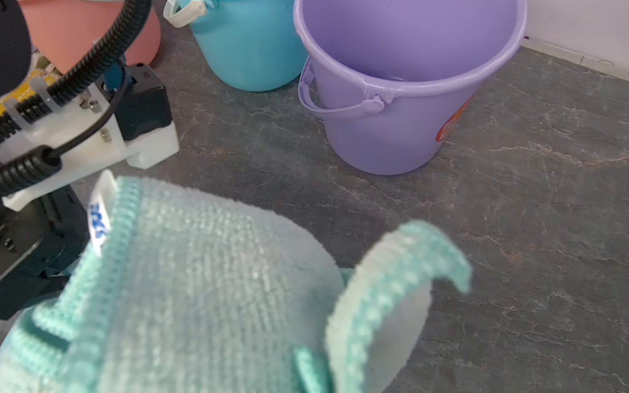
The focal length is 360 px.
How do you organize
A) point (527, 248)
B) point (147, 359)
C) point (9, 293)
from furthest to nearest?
point (527, 248)
point (9, 293)
point (147, 359)

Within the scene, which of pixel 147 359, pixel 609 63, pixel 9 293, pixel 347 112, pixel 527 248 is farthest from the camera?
pixel 609 63

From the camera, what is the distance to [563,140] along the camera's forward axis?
1.588ft

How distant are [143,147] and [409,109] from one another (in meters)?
0.224

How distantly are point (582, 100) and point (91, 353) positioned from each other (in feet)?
2.031

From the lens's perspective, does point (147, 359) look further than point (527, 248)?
No

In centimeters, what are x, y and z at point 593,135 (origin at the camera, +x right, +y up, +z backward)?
(35.5, 7.3, -48.6)

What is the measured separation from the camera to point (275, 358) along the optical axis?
68 mm

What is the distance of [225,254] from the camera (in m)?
0.078

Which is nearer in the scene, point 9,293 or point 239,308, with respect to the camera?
point 239,308

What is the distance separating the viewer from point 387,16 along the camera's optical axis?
414 mm

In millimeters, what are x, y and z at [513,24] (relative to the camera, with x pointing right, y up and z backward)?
(170, 139, -323)

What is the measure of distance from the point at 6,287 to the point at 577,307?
1.594 ft

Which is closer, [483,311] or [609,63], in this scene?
[483,311]

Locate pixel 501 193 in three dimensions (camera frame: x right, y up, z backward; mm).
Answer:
(226, 3, -455)

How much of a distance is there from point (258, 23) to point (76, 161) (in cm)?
29.8

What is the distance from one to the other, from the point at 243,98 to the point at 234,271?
19.43 inches

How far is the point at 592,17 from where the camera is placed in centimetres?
50.1

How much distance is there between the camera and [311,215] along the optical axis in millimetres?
451

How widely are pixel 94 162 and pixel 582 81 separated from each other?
2.007 feet

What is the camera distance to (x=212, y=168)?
1.590 ft

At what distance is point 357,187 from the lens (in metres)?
0.466

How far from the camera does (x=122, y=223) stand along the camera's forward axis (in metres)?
0.074
